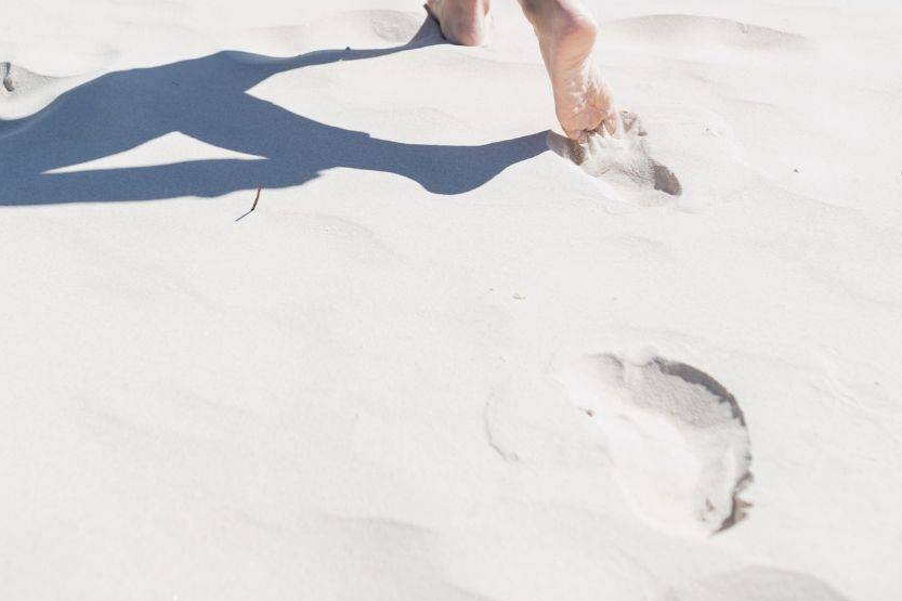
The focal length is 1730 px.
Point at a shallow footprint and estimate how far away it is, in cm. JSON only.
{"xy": [667, 439], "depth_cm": 190.4}
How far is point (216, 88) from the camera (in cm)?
255.0
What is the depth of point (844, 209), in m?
2.234
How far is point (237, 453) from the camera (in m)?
1.864
